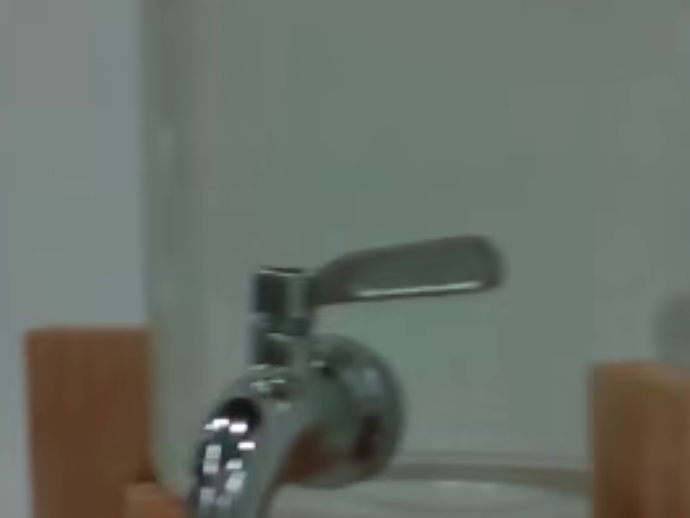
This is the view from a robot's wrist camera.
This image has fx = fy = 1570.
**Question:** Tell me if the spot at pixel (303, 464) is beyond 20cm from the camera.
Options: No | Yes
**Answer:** Yes

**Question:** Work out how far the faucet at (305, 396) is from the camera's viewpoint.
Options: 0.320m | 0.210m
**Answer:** 0.320m

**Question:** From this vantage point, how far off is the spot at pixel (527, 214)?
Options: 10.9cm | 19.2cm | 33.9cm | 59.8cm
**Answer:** 33.9cm

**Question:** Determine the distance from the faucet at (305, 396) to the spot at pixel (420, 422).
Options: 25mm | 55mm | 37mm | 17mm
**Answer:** 37mm

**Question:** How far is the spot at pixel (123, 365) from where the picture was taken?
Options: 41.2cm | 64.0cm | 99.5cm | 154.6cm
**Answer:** 41.2cm

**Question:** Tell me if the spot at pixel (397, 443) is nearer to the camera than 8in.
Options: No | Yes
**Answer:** No

